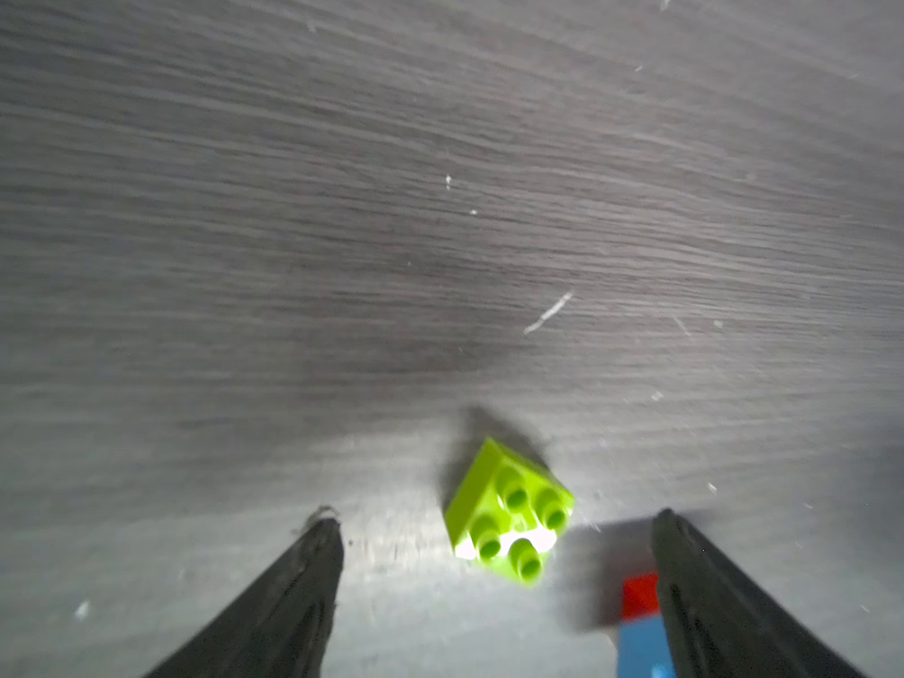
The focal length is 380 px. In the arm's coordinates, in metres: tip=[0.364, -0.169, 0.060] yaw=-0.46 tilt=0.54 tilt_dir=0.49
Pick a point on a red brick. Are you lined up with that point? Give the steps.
Red brick: at (639, 595)
Where the gripper would land: (463, 490)
Offset right in the picture: about 0.076 m
Offset up in the picture: about -0.055 m
Picture right, in the arm's axes = (cos(yaw), sin(yaw)) = (cos(-0.46), sin(-0.46)) = (0.896, -0.444)
Picture up, in the arm's axes = (-sin(yaw), cos(yaw)) = (0.444, 0.896)
Move = offset right * picture right + offset up * picture up = 0.076 * (0.896, -0.444) + (-0.055) * (0.444, 0.896) = (0.044, -0.083) m
Goal = tip + move = (0.364, -0.169) + (0.044, -0.083) = (0.408, -0.252) m
Length of the move = sqrt(0.044^2 + (-0.083)^2) = 0.094 m
Lined up (within 0.02 m)? 0.094 >= 0.02, so no
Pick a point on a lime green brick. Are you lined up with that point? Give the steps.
Lime green brick: at (507, 512)
Where the gripper would land: (463, 490)
Offset right in the picture: about 0.012 m
Offset up in the picture: about -0.004 m
Picture right, in the arm's axes = (cos(yaw), sin(yaw)) = (cos(-0.46), sin(-0.46)) = (0.896, -0.444)
Picture up, in the arm's axes = (-sin(yaw), cos(yaw)) = (0.444, 0.896)
Move = offset right * picture right + offset up * picture up = 0.012 * (0.896, -0.444) + (-0.004) * (0.444, 0.896) = (0.009, -0.009) m
Goal = tip + move = (0.364, -0.169) + (0.009, -0.009) = (0.373, -0.178) m
Length of the move = sqrt(0.009^2 + (-0.009)^2) = 0.013 m
Lined up (within 0.02 m)? 0.013 < 0.02, so yes
